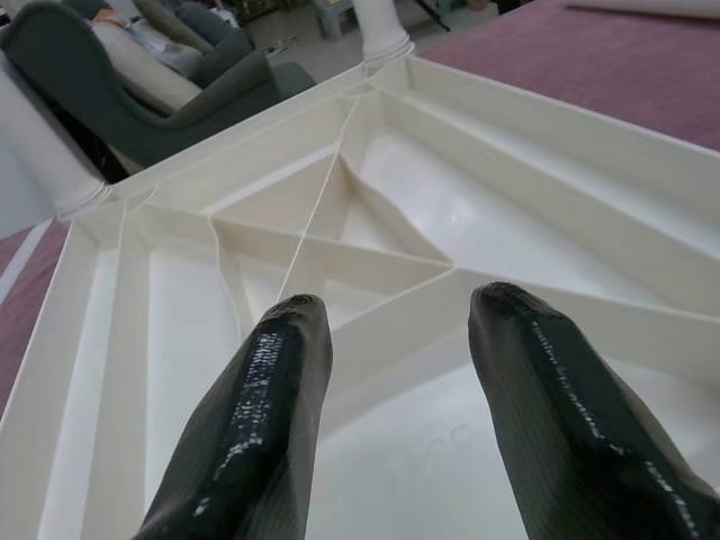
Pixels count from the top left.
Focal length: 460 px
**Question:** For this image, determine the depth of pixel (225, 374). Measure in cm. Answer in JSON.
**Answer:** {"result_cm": 6.8}

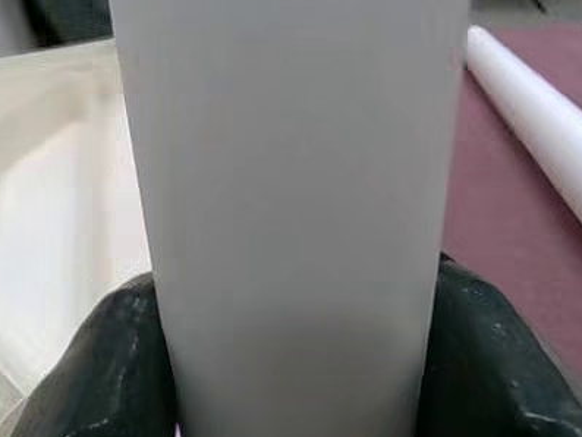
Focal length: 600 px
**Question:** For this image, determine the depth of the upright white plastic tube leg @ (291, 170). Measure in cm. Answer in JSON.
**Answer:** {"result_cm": 5.9}

